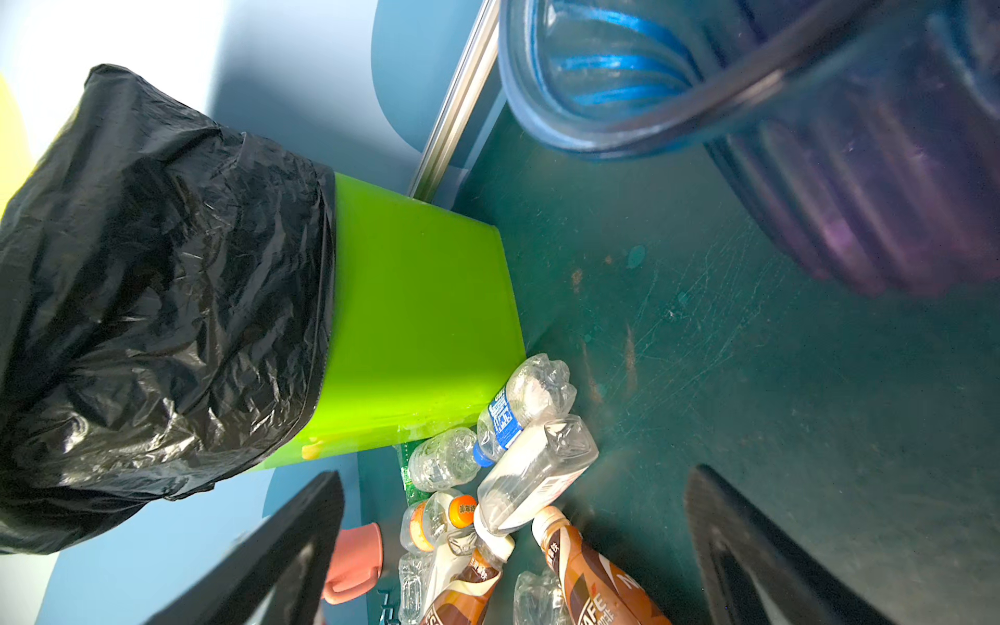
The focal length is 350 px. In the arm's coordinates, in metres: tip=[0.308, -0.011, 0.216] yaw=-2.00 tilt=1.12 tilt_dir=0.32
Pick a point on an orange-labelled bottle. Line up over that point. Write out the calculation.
Orange-labelled bottle: pixel (605, 597)
Where the gripper would land: (778, 426)
Gap right in the picture ≈ -0.104 m
Gap up in the picture ≈ -0.109 m
Picture right, in the arm's axes = (cos(yaw), sin(yaw)) = (cos(-2.00), sin(-2.00)) = (-0.416, -0.909)
Picture up, in the arm's axes = (-sin(yaw), cos(yaw)) = (0.909, -0.416)
Move = gap right · picture right + gap up · picture up = -0.104 · (-0.416, -0.909) + (-0.109) · (0.909, -0.416) = (-0.056, 0.140) m
Target = tip + move = (0.308, -0.011) + (-0.056, 0.140) = (0.252, 0.129) m
Distance to move = √((-0.056)² + 0.140²) = 0.151 m
Lined up before the move (within 0.02 m)? 0.151 ≥ 0.02, so no
